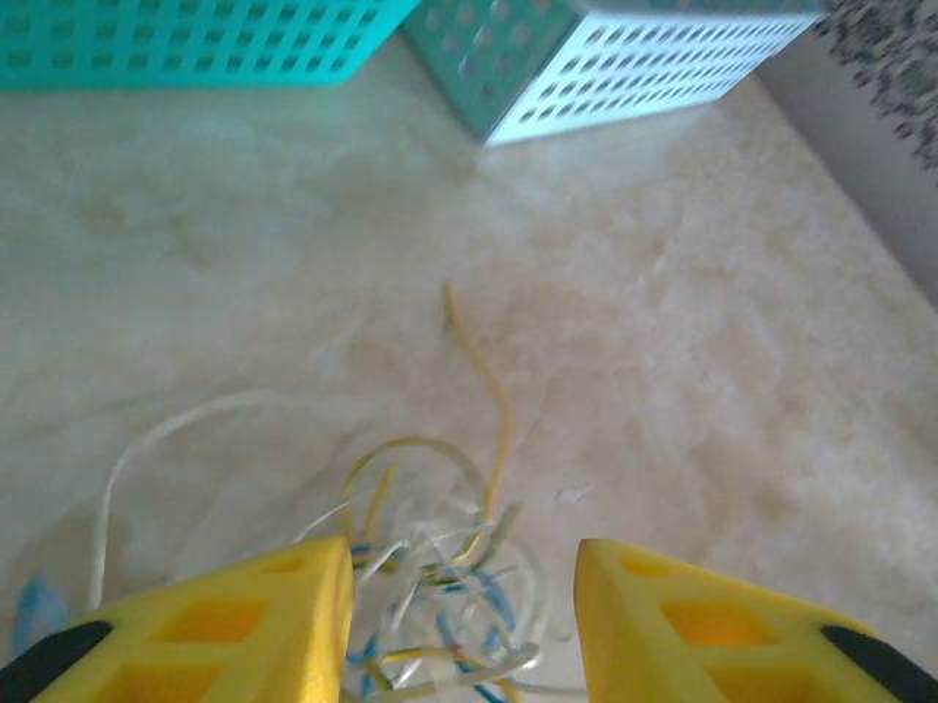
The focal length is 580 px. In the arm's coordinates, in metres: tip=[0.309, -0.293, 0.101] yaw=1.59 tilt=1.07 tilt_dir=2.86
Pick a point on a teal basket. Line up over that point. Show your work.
Teal basket: pixel (56, 43)
Spot straight below the gripper: (312, 618)
Offset right in the image ~ -0.104 m
Offset up in the image ~ 0.142 m
Image right, in the arm's axes = (cos(yaw), sin(yaw)) = (cos(1.59), sin(1.59)) = (-0.019, 1.000)
Image up, in the arm's axes = (-sin(yaw), cos(yaw)) = (-1.000, -0.019)
Move = offset right * image right + offset up * image up = -0.104 * (-0.019, 1.000) + 0.142 * (-1.000, -0.019) = (-0.140, -0.107) m
New position = tip + move = (0.309, -0.293) + (-0.140, -0.107) = (0.169, -0.400) m
Distance to move = sqrt((-0.140)**2 + (-0.107)**2) = 0.176 m
Lined up before the move (within 0.02 m)? 0.176 >= 0.02, so no
